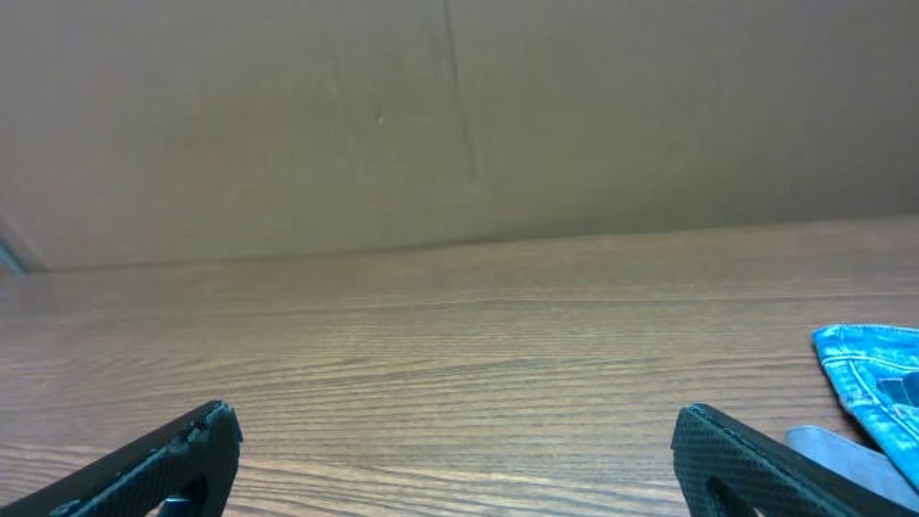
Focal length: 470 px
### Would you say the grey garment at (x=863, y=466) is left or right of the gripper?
Right

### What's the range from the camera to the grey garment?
23.6 cm

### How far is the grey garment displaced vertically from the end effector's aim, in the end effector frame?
Down 12.4 cm

